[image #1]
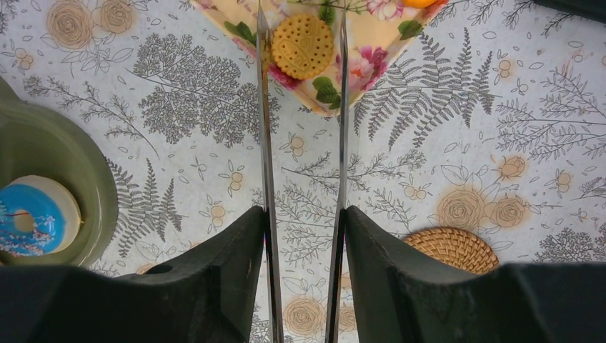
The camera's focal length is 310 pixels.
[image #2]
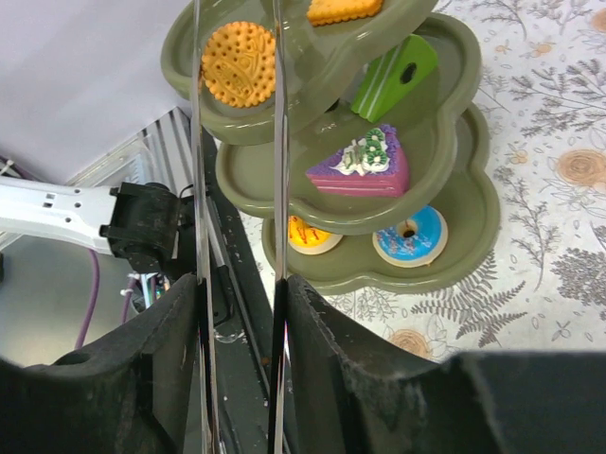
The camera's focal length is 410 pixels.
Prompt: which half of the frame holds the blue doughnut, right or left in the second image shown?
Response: right

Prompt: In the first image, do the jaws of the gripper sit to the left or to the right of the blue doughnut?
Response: right

